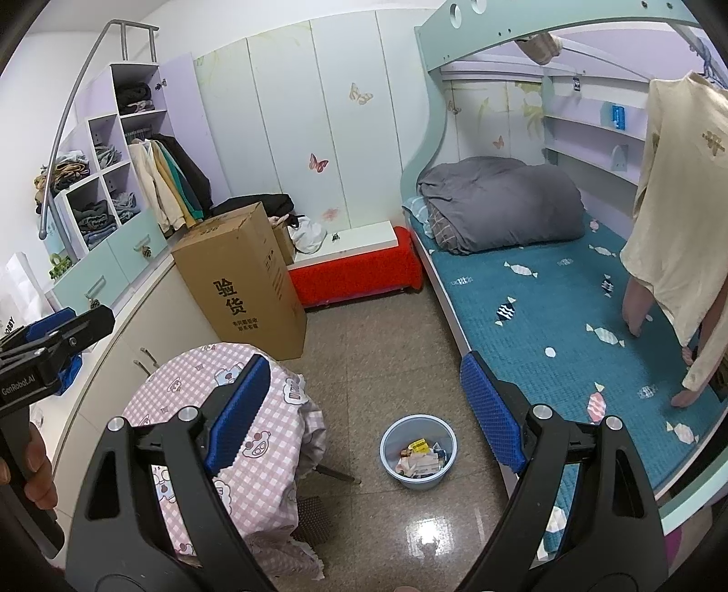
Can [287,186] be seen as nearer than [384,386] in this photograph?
No

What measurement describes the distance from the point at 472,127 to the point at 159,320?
2.077 m

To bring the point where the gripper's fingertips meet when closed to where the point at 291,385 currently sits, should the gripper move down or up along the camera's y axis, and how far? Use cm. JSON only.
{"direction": "down", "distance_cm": 18.3}

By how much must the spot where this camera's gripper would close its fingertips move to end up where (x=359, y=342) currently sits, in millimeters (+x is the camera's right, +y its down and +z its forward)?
(-38, 311, 1436)

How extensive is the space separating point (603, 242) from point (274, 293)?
1.798 metres

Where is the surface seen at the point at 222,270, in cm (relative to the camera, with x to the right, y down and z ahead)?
(-67.3, -4.9, 119.7)

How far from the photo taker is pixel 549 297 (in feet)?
3.091

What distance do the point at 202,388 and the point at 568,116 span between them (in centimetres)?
227.5

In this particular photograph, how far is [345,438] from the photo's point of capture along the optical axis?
1.090 m

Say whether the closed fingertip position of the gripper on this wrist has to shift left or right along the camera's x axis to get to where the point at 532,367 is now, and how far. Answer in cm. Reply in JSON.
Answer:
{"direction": "right", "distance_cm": 50.7}

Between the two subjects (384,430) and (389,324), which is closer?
(384,430)

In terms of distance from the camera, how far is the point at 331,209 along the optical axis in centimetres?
183.0

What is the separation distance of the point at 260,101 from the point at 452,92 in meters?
1.189

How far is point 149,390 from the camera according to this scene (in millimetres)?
565

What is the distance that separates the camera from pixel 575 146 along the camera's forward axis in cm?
129.7

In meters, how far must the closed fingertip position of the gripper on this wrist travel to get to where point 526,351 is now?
0.851

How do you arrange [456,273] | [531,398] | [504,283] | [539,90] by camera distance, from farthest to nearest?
[539,90], [456,273], [504,283], [531,398]

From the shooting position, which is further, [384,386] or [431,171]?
[431,171]

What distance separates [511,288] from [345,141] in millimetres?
1266

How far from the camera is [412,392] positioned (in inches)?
48.26

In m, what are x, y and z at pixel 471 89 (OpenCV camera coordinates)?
(0.670, -1.222, 1.395)

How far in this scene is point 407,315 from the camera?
1.668 metres

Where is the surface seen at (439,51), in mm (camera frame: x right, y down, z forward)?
(364, -1142, 1016)

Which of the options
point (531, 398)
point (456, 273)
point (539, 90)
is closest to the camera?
point (531, 398)

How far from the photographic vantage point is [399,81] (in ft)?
4.522

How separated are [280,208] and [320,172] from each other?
1.151 ft

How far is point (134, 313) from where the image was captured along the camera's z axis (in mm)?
849
